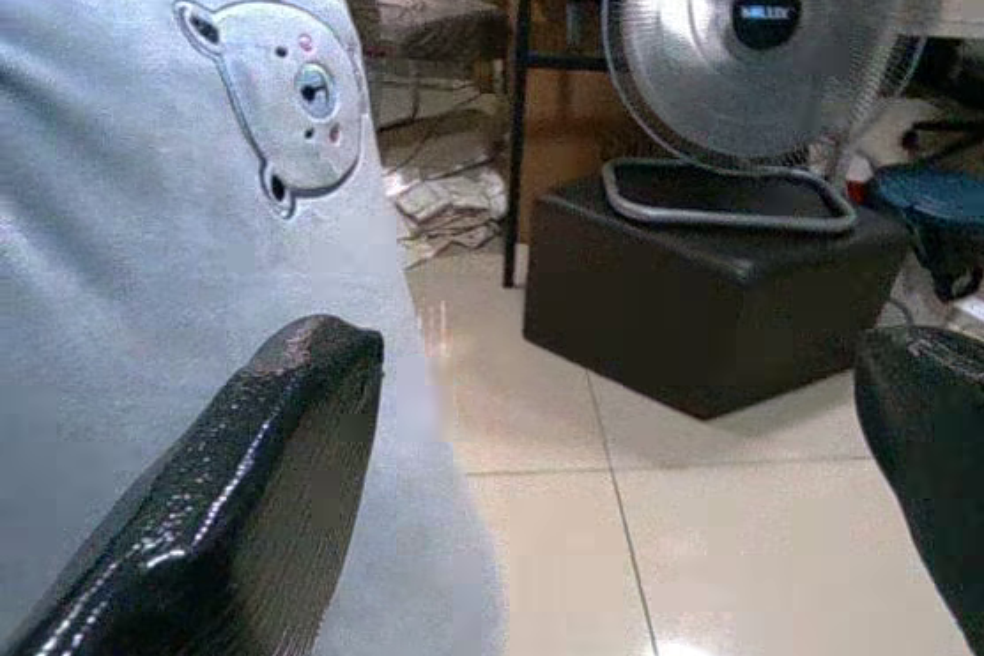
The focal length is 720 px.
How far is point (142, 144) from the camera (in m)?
0.20
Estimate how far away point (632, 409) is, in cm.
110.8
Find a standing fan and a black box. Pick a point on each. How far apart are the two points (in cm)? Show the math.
Standing fan: at (761, 29), depth ≈ 92.5 cm
Black box: at (717, 299), depth ≈ 97.3 cm
Difference across the image ≈ 35.4 cm
Depth difference = 97.3 − 92.5 = 4.8 cm
Distance = √(difference across the image² + depth difference²) = √(35.4² + 4.8²) = 35.7 cm
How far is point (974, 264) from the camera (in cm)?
118.0
